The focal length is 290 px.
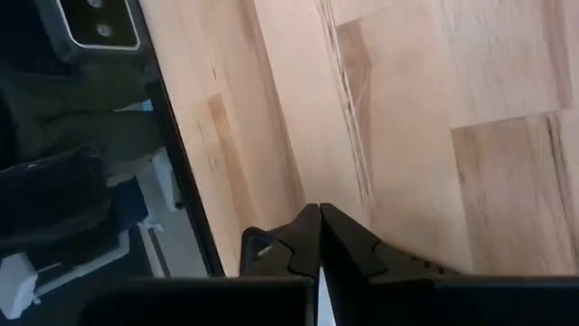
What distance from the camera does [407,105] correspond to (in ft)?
0.48

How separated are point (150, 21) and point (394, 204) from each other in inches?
8.31

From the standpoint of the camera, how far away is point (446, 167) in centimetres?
14.4

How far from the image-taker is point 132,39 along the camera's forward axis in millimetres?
204

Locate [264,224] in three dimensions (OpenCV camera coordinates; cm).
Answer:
(-2.2, 4.4, 21.1)

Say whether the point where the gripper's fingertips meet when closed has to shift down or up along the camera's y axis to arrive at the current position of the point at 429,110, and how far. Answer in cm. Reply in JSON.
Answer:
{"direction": "up", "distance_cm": 4.4}

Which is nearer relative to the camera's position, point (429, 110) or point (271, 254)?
point (271, 254)

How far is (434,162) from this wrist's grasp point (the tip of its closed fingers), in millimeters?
72

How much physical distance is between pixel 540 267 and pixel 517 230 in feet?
0.07

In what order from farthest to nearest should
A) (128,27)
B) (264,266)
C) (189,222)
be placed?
(189,222)
(128,27)
(264,266)

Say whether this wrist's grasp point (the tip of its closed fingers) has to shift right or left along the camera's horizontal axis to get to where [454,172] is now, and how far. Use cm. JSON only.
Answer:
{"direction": "right", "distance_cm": 6.7}

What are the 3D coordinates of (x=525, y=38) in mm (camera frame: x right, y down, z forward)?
(93, -51, 118)

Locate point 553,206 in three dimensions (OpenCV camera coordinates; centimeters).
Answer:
(11.3, 1.9, 12.8)

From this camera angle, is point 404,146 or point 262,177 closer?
point 404,146

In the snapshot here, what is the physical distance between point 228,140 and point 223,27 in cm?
7.4

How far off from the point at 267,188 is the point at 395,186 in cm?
8.5

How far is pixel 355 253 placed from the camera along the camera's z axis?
0.221 feet

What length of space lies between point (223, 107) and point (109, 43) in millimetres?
84

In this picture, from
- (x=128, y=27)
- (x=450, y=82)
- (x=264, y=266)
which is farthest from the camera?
(x=128, y=27)

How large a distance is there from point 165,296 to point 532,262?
6.54 inches

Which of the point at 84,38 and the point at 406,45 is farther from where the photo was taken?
the point at 84,38

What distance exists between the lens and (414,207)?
0.514ft

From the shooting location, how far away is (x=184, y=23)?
0.20m

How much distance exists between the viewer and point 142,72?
226mm

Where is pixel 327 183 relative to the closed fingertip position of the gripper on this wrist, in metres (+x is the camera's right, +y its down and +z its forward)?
(0.009, -0.006, 0.069)

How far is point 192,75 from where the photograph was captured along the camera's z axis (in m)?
0.21

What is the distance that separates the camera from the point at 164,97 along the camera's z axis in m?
0.23
